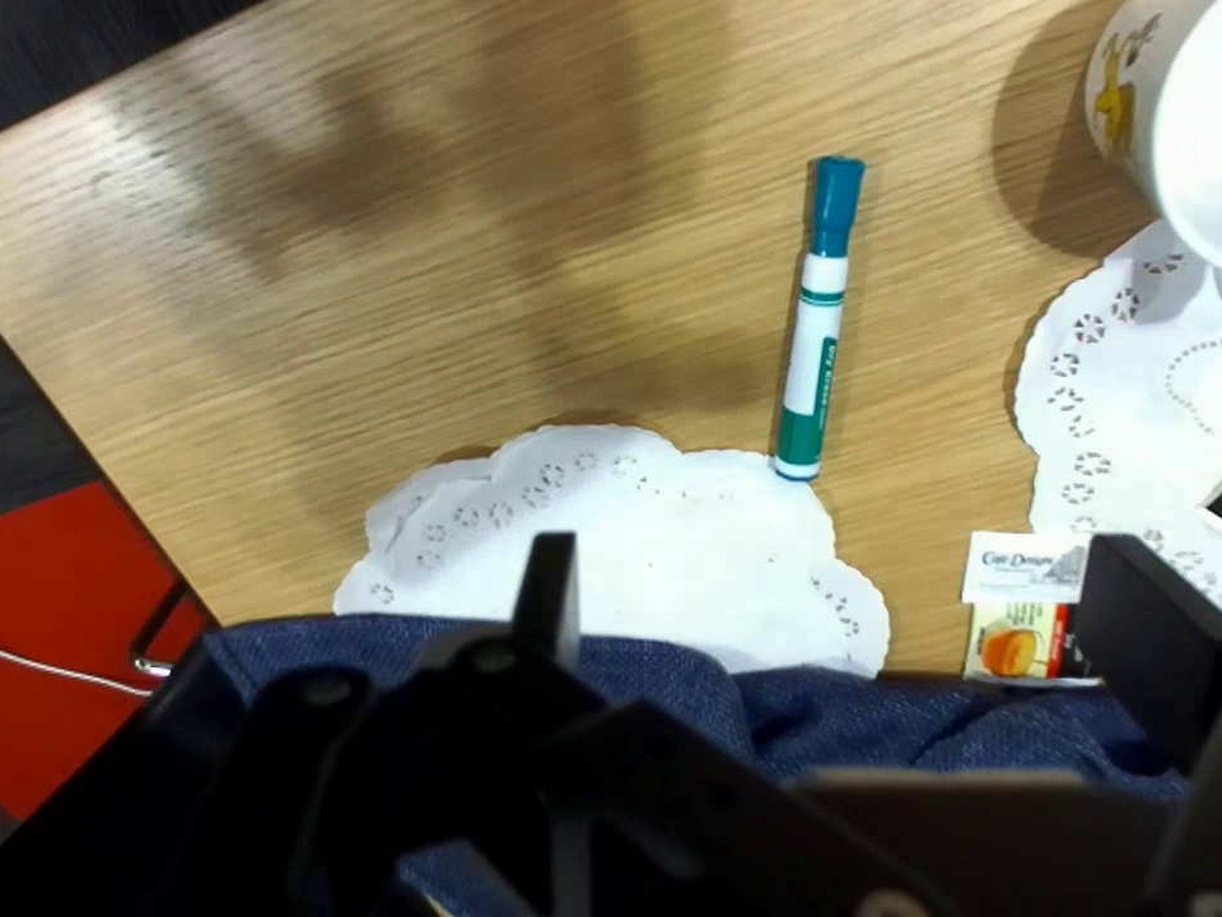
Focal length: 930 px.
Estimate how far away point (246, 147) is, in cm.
35.2
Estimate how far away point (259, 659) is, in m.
0.467
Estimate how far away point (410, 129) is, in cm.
34.6
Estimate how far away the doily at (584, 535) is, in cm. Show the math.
Actual size ≈ 22.8 cm
Edges: (376, 504), (865, 577)
Size in pixels = √((865 - 376)² + (577 - 504)²) = 494 px
Depth = focal length · actual size / size in pixels = 930 · 22.8 / 494 = 42.9 cm
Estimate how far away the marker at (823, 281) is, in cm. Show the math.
Actual size ≈ 12.9 cm
Edges: (794, 479), (842, 157)
Size in pixels = √((842 - 794)² + (479 - 157)²) = 326 px
Depth = focal length · actual size / size in pixels = 930 · 12.9 / 326 = 36.8 cm
